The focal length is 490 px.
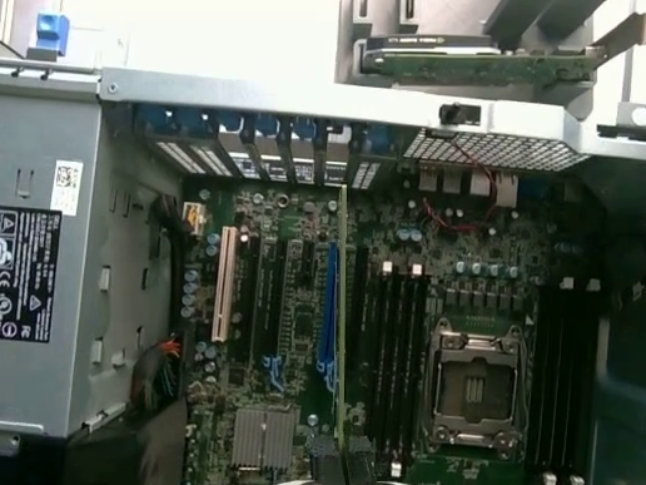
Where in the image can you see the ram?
(342, 325)

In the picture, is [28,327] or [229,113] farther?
[229,113]

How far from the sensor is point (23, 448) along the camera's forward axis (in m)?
0.23

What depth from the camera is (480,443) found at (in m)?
0.37

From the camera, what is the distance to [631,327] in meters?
0.35

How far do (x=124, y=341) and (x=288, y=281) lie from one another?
131 mm

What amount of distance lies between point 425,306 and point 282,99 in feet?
0.67

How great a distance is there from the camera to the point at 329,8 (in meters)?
0.41

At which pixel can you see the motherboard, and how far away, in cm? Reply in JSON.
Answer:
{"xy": [281, 338], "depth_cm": 37.6}

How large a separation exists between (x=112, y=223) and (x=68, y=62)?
86mm

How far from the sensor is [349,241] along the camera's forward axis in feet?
1.26

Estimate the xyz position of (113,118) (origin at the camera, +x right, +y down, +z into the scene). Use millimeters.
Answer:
(-108, -63, 254)

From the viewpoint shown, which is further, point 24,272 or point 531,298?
point 531,298

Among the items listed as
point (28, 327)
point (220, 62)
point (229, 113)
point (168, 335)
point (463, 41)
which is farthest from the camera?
point (220, 62)

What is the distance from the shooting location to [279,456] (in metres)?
0.36

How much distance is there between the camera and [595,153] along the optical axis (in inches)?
9.98

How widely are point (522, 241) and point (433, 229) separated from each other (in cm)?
7.0

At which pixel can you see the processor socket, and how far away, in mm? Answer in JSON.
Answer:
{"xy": [470, 389], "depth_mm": 372}

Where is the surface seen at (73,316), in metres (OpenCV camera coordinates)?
(-0.120, 0.036, 0.233)

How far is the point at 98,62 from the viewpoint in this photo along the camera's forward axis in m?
0.27
